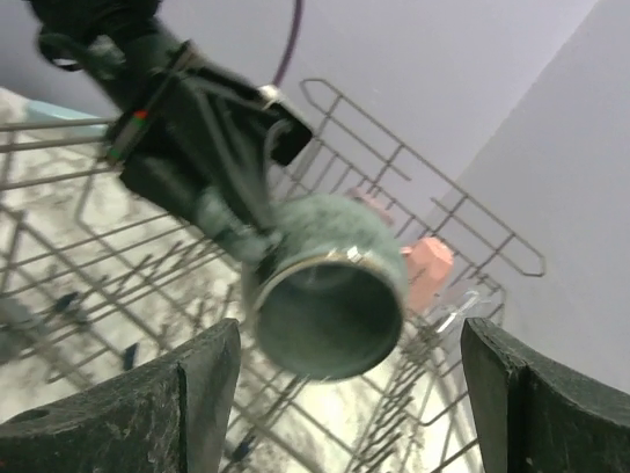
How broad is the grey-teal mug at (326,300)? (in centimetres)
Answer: 8.3
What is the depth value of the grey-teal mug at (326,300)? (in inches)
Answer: 10.6
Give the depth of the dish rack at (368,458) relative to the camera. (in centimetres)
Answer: 52.1
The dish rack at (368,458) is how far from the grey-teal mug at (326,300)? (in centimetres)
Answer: 32.0
